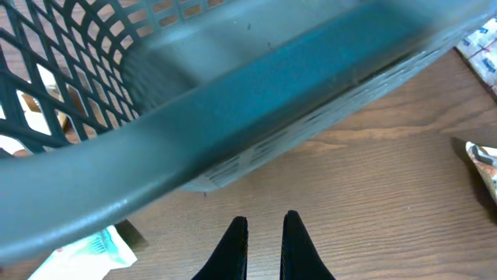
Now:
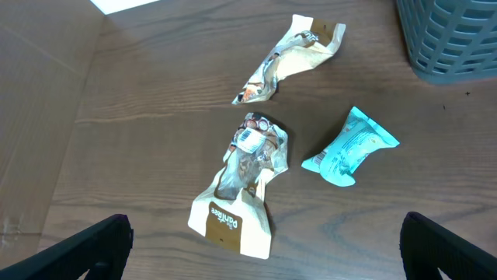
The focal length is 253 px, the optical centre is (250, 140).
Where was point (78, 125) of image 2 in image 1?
out of view
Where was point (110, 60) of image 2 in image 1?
out of view
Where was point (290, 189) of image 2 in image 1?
out of view
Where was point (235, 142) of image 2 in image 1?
out of view
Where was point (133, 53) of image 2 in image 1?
out of view
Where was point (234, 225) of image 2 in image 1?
out of view
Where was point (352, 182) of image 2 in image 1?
out of view
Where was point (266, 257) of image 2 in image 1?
out of view
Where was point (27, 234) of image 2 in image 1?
out of view
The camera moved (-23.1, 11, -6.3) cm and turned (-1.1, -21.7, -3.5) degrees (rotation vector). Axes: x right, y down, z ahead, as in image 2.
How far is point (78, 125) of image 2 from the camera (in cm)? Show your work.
Same point in image 1: out of view, so can't triangulate
Depth by eye ≈ 60.8 cm
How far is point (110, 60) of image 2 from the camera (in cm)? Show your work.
Same point in image 1: out of view, so can't triangulate
Depth by eye ≈ 65.1 cm
